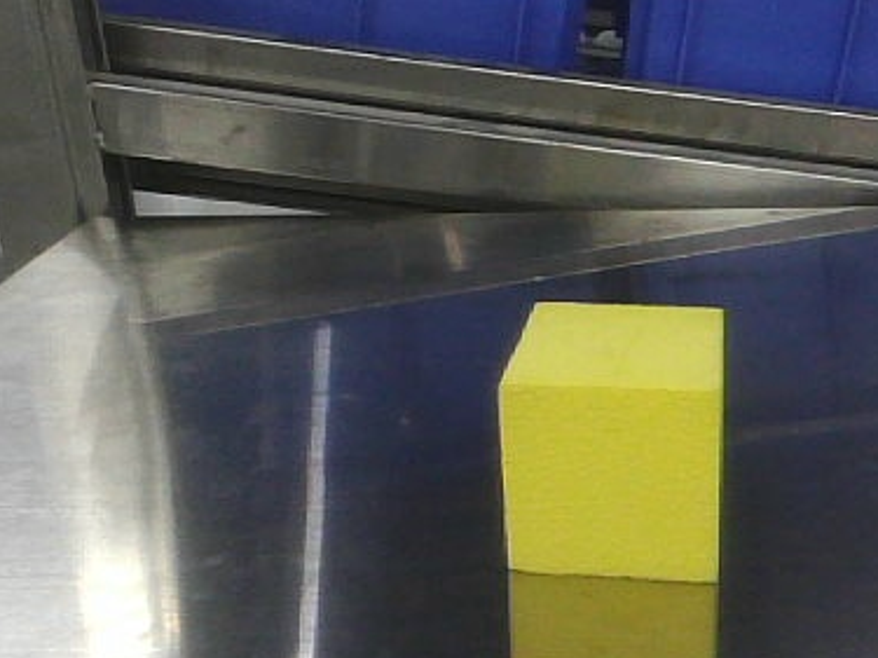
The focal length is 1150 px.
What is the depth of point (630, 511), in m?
0.317
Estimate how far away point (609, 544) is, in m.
0.322
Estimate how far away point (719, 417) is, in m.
0.302
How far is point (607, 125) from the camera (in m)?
0.698
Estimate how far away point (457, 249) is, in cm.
68.3
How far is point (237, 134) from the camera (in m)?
0.652
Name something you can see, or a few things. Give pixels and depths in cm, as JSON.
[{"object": "yellow foam block", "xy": [612, 413], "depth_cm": 30.7}, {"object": "stainless steel shelf rack", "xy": [298, 235], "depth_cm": 68.0}]
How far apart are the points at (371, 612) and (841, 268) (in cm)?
51.0
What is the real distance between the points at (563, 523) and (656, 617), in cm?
3.9
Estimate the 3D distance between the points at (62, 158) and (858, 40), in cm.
47.3
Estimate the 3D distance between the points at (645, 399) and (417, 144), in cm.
39.3
